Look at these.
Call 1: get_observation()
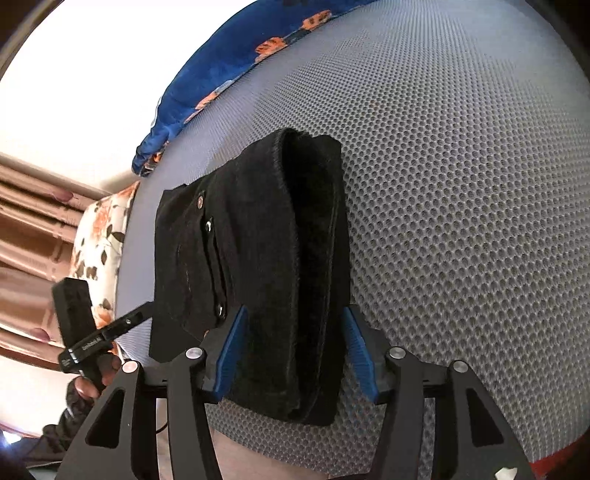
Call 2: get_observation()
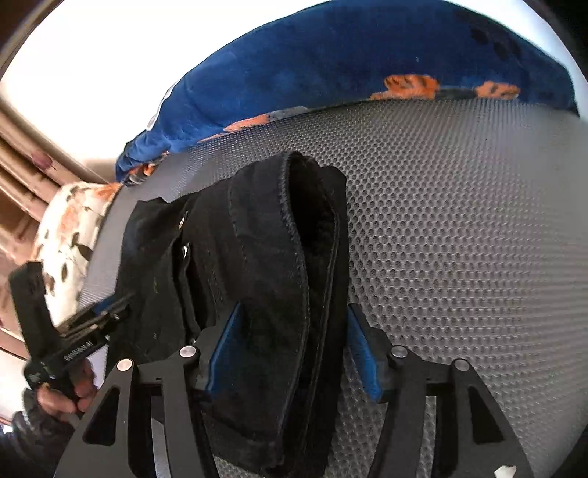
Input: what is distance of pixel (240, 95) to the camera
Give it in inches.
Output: 7.8 inches
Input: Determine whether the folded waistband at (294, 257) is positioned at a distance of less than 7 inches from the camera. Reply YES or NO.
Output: YES
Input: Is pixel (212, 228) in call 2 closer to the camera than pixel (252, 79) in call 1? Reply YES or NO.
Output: YES
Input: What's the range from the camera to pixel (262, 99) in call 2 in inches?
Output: 7.8 inches
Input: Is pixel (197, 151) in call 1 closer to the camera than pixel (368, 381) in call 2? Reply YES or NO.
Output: NO
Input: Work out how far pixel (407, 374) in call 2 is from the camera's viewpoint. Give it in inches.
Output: 2.4 inches
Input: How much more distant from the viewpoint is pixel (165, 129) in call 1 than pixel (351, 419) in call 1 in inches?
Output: 13.2 inches
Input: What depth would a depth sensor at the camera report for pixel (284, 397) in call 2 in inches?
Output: 3.3 inches
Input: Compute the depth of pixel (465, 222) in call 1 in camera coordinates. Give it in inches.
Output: 4.1 inches
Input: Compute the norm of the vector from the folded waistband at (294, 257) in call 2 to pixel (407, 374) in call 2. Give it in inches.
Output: 2.4 inches
